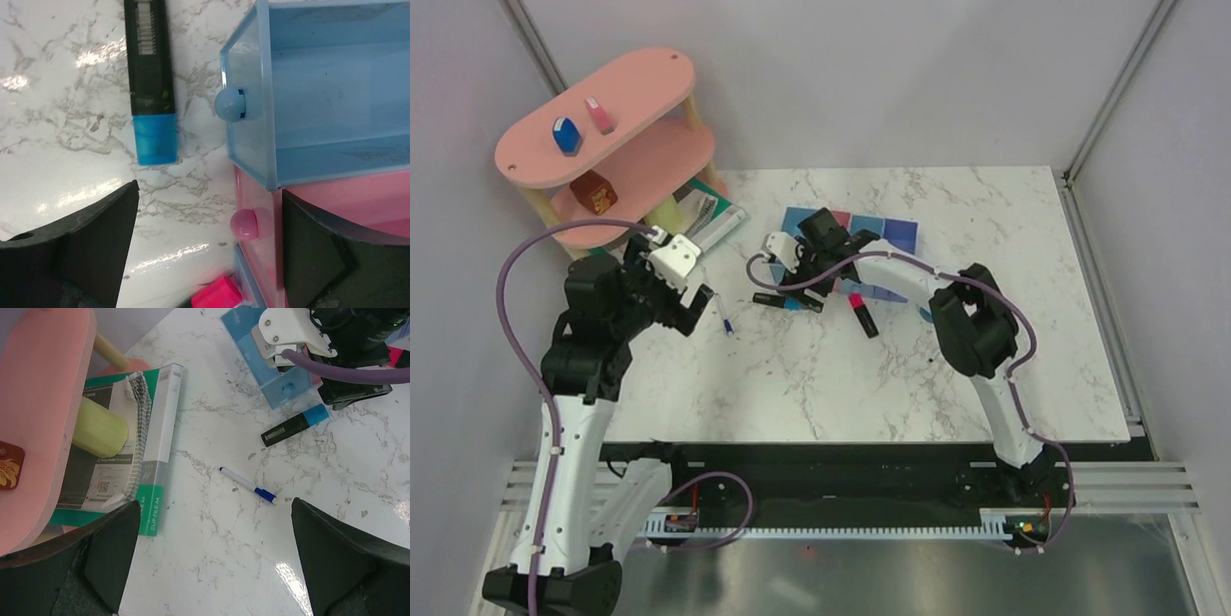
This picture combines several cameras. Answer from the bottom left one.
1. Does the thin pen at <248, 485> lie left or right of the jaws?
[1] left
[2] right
2
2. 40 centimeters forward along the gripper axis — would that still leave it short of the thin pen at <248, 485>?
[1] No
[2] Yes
1
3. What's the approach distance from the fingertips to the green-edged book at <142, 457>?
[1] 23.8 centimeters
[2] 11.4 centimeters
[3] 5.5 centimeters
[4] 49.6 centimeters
1
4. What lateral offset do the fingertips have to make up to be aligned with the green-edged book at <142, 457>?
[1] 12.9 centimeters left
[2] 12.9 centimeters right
1
